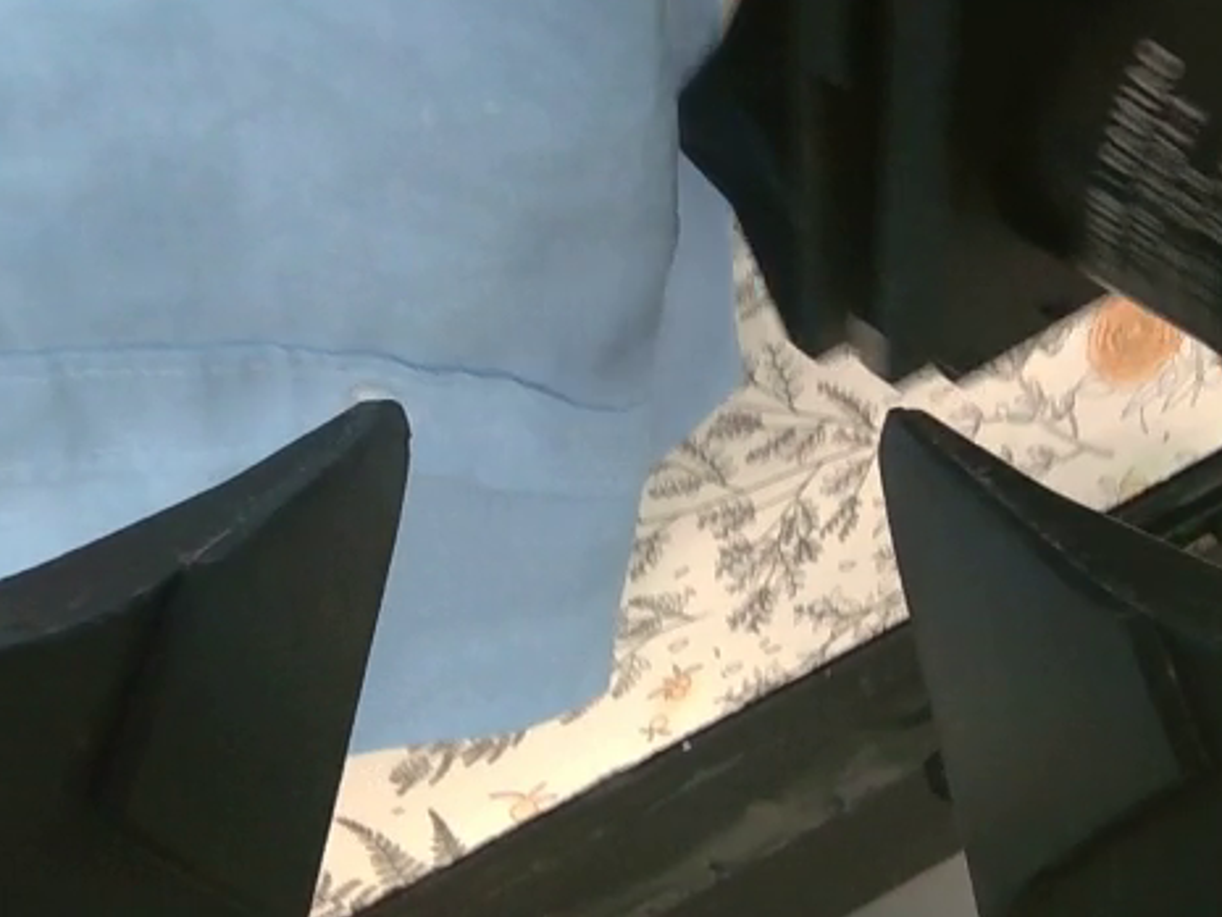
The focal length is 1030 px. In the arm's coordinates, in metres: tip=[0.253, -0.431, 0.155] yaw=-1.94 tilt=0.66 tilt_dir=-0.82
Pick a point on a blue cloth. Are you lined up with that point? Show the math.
Blue cloth: at (224, 61)
Going straight down, the gripper lands at: (521, 281)
Gap right in the image ≈ -0.055 m
Gap up in the image ≈ 0.048 m
Image right, in the arm's axes = (cos(yaw), sin(yaw)) = (cos(-1.94), sin(-1.94)) = (-0.361, -0.933)
Image up, in the arm's axes = (-sin(yaw), cos(yaw)) = (0.933, -0.361)
Move = gap right × image right + gap up × image up = -0.055 × (-0.361, -0.933) + 0.048 × (0.933, -0.361) = (0.065, 0.034) m
New position = tip + move = (0.253, -0.431) + (0.065, 0.034) = (0.318, -0.397) m
Length of the move = √(0.065² + 0.034²) = 0.073 m
Lined up (within 0.02 m)? 0.073 ≥ 0.02, so no
